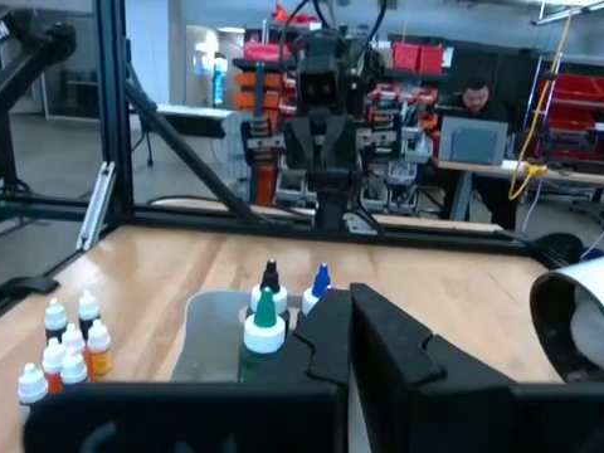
The camera's distance to point x=546, y=204 comes out to 3.93m.
Point x=240, y=325 and point x=346, y=54 are 0.34m apart.
Comparing how far point x=502, y=238 and point x=251, y=86 are from the camera, the farther is point x=251, y=86.
The distance from the camera to point x=240, y=325 is 0.35m.
distance from point x=502, y=238 to point x=546, y=204 is roughly 3.78m
